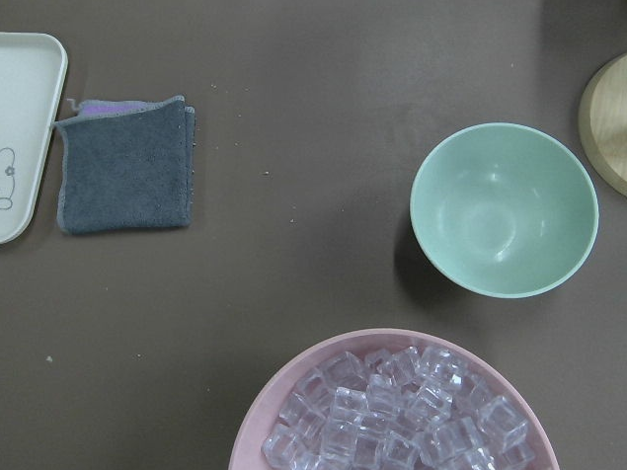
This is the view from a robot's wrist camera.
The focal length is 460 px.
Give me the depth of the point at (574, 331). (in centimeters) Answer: 36.9cm
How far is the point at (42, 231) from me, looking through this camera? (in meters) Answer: 0.434m
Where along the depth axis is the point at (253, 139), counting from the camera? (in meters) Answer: 0.432m
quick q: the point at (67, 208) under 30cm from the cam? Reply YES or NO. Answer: NO
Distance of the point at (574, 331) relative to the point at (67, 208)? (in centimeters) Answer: 45.3cm
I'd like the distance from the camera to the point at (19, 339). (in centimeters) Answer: 41.4cm
